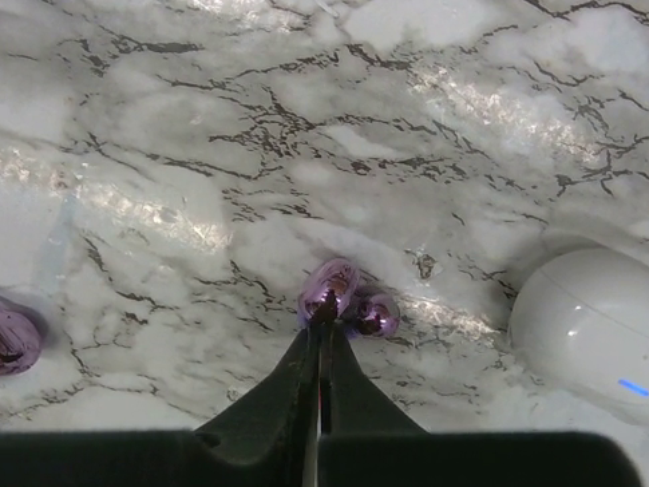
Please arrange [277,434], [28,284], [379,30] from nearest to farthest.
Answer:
[277,434] < [379,30] < [28,284]

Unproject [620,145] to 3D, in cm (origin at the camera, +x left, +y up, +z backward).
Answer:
(-7.8, 2.6, -13.6)

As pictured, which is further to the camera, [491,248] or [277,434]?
[491,248]

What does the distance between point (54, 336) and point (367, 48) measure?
11.9 cm

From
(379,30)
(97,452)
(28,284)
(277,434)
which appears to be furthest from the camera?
(28,284)

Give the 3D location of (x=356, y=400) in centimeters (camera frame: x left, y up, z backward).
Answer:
(-0.6, -2.8, -9.2)

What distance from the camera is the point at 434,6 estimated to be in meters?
0.13

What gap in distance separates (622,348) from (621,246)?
0.03 m

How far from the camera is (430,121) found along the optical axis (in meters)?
0.14

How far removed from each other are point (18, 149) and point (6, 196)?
1.3cm

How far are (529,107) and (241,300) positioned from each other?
9.2cm

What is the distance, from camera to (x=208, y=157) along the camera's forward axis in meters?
0.14

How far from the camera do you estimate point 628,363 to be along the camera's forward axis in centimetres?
12.8

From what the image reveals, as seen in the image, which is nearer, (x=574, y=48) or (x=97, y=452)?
(x=97, y=452)

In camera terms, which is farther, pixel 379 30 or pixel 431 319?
pixel 431 319

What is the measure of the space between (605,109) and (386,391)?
0.325 feet

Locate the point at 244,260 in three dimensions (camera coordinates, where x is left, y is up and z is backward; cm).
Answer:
(2.2, -0.5, -14.6)

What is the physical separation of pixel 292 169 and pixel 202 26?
1.57 inches

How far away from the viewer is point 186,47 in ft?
0.43

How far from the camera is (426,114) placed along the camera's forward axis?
0.13 m

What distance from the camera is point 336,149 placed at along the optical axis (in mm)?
137

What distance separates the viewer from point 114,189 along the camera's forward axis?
141 mm

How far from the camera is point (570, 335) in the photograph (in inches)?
5.01
